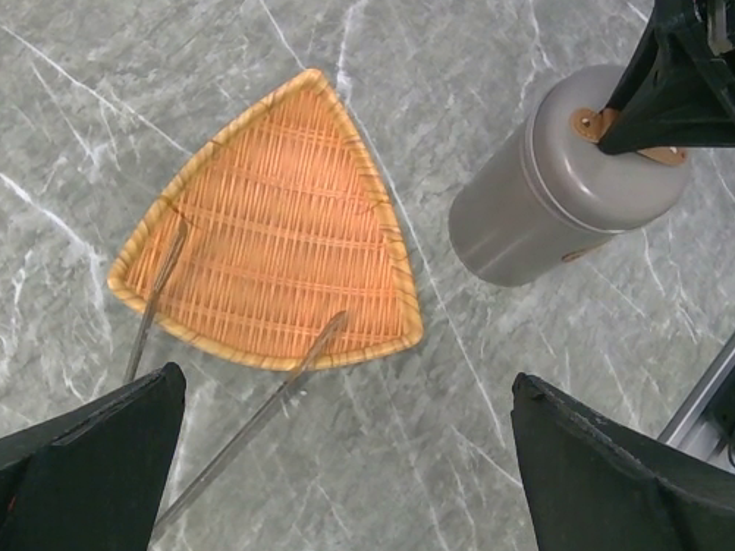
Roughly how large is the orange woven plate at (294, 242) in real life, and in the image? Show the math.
Real size ~ 19.7 cm
Edge pixels: (169, 330), (385, 191)
Size in the image = sqrt((385 - 169)**2 + (330 - 191)**2) = 257 px
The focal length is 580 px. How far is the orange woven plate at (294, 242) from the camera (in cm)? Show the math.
Distance from the camera = focal length * real size / size in the image = 580 * 19.7 / 257 = 44.5 cm
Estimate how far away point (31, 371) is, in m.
0.410
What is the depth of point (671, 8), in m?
0.236
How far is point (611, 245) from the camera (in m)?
0.548
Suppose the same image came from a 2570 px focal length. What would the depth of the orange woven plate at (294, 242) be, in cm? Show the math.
Distance from the camera = focal length * real size / size in the image = 2570 * 19.7 / 257 = 197.0 cm
